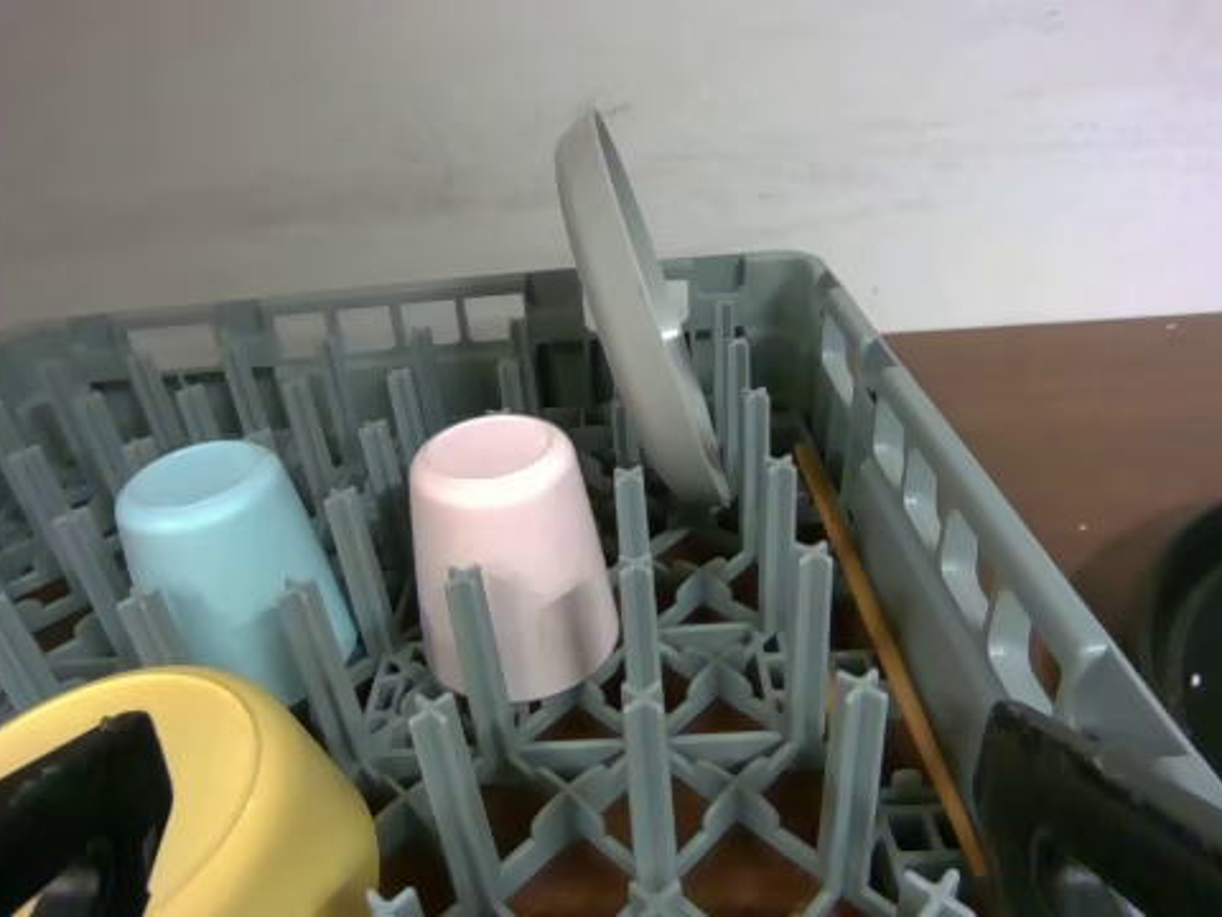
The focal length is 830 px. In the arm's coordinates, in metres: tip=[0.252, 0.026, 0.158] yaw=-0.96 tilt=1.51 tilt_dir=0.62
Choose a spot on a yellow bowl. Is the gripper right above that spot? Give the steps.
Yellow bowl: at (266, 852)
Spot straight below the gripper: below the image
Error right in the image ≈ -0.079 m
Error up in the image ≈ 0.051 m
Image right, in the arm's axes = (cos(yaw), sin(yaw)) = (cos(-0.96), sin(-0.96)) = (0.574, -0.819)
Image up, in the arm's axes = (-sin(yaw), cos(yaw)) = (0.819, 0.574)
Move = error right * image right + error up * image up = -0.079 * (0.574, -0.819) + 0.051 * (0.819, 0.574) = (-0.004, 0.094) m
New position = tip + move = (0.252, 0.026) + (-0.004, 0.094) = (0.248, 0.120) m
Length of the move = sqrt((-0.004)^2 + 0.094^2) = 0.094 m
Lined up (within 0.02 m)? 0.094 >= 0.02, so no
